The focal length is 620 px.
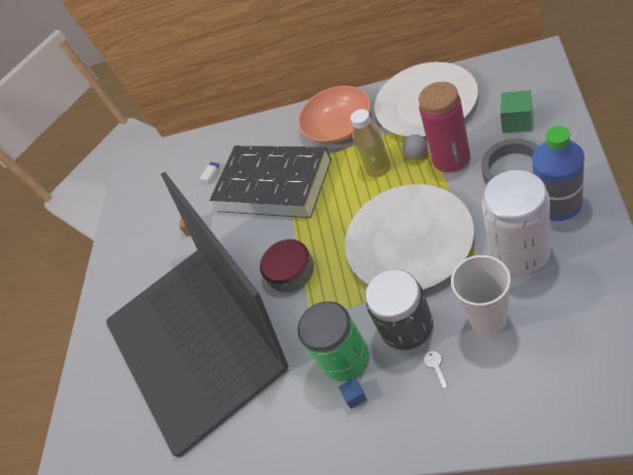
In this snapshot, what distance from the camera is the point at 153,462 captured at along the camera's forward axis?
0.90m

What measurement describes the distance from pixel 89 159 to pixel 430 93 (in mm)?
1558

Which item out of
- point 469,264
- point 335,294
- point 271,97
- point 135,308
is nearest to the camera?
point 469,264

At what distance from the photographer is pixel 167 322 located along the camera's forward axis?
1.03m

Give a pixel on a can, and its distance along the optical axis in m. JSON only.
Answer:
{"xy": [333, 340], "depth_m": 0.798}

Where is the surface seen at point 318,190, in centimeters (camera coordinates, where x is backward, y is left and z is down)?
(-109.8, -0.4, -8.4)

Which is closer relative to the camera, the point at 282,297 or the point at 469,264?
the point at 469,264

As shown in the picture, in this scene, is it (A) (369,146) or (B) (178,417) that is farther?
(A) (369,146)

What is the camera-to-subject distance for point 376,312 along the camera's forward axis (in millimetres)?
810

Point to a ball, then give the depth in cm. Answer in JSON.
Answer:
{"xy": [414, 146], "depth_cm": 103.8}

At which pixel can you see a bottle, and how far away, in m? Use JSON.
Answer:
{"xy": [561, 172], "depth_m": 0.833}

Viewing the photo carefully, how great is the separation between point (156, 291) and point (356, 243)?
14.18 inches

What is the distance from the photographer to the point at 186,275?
107.0cm

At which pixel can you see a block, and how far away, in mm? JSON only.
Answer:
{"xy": [352, 393], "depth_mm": 840}

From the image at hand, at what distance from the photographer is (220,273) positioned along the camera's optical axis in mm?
975

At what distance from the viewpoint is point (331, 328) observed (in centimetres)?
81.0

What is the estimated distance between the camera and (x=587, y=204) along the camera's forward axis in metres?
0.92

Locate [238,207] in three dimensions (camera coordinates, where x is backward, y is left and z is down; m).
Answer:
(-1.116, 0.140, -0.055)

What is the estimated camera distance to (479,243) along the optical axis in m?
0.94

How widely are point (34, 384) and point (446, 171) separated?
188.2 cm

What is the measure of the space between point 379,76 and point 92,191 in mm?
1097
